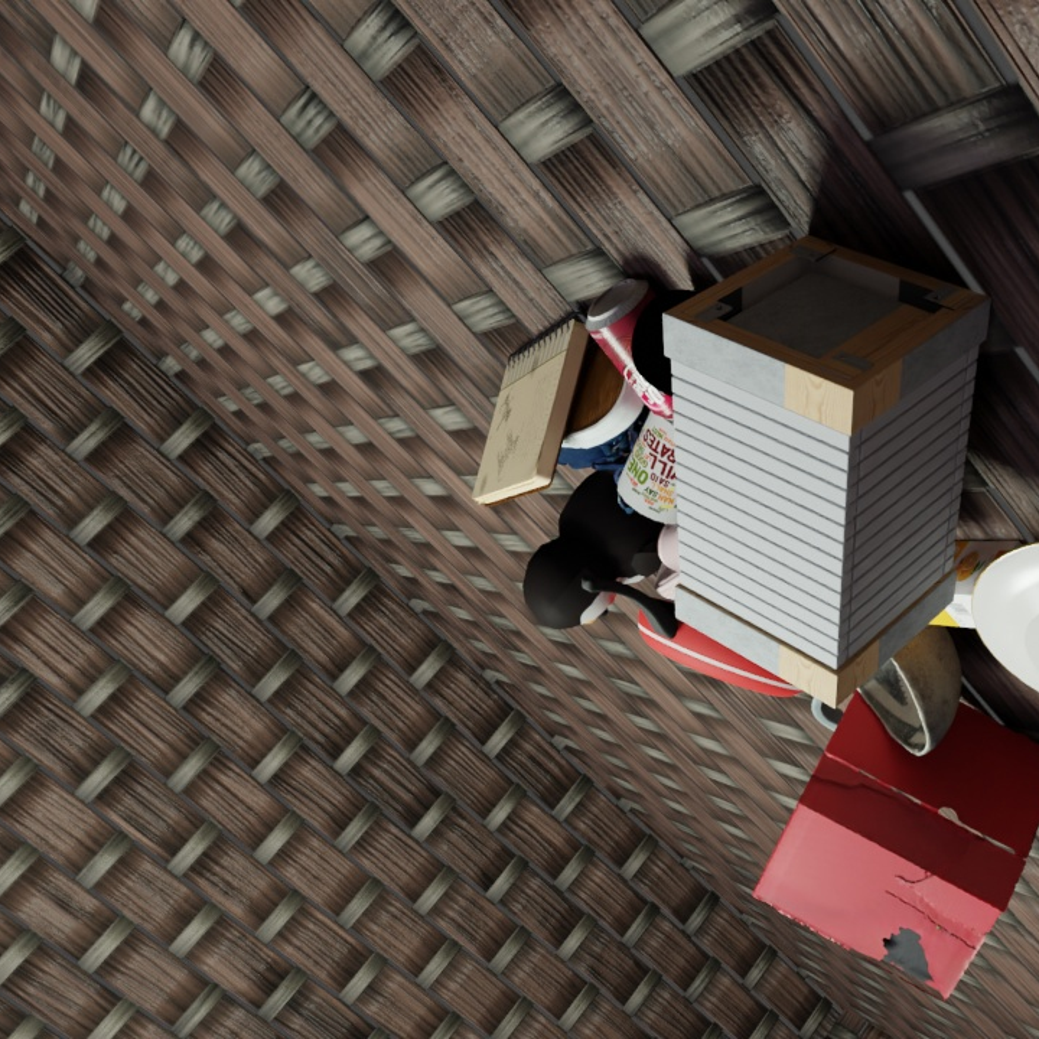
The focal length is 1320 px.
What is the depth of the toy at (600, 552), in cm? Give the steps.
Edge pixels: (593, 472), (593, 621)
True size ≈ 16.4 cm
Size in pixels = 621 - 472 = 149 px
Distance from the camera = focal length · true size / size in pixels = 1320 · 16.4 / 149 = 145.3 cm
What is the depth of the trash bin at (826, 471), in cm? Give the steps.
Edge pixels: (826, 242), (826, 703)
True size ≈ 30.7 cm
Size in pixels = 703 - 242 = 461 px
Distance from the camera = focal length · true size / size in pixels = 1320 · 30.7 / 461 = 87.9 cm
